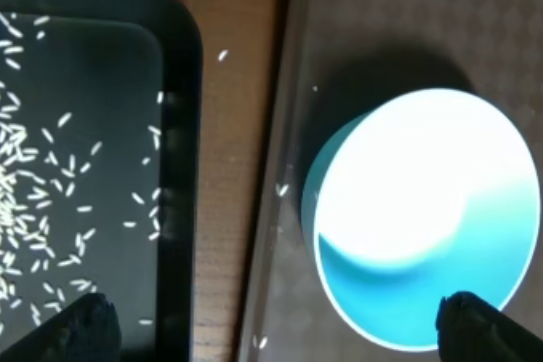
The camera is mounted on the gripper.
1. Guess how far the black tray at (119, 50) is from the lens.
9.0 inches.
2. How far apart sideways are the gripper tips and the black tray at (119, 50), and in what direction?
2.7 inches left.
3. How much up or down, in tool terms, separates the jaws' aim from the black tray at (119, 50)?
0.2 inches up.
